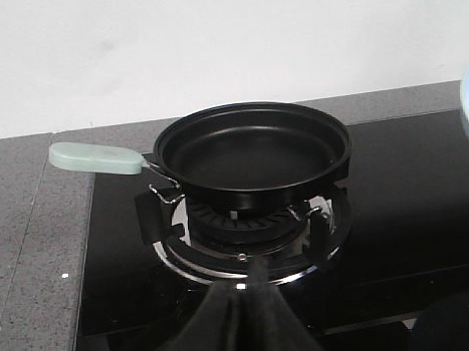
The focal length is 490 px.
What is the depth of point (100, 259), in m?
0.43
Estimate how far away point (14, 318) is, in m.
0.38
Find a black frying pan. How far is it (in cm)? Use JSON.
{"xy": [253, 156], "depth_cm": 44.8}
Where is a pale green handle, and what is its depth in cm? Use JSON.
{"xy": [72, 156], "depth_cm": 33.1}
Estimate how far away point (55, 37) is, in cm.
58.9
